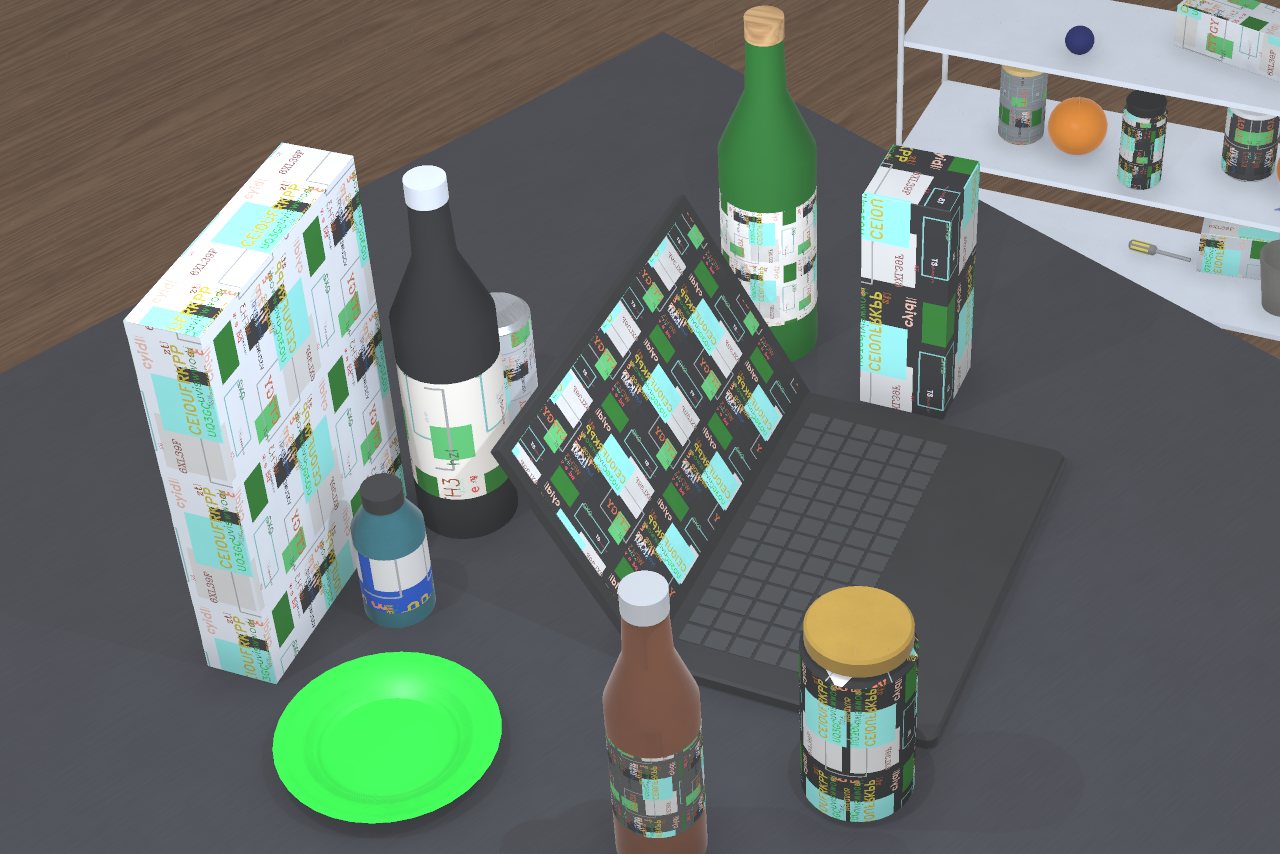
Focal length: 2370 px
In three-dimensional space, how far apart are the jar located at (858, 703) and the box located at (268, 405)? 1.4 feet
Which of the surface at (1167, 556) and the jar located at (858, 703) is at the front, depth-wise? the jar located at (858, 703)
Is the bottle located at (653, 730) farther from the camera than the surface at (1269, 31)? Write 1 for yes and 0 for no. 0
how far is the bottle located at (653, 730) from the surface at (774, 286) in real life 1.7 feet
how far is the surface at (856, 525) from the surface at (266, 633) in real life 1.4 feet
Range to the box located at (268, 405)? 5.2 feet
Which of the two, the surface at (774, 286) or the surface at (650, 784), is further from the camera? the surface at (774, 286)
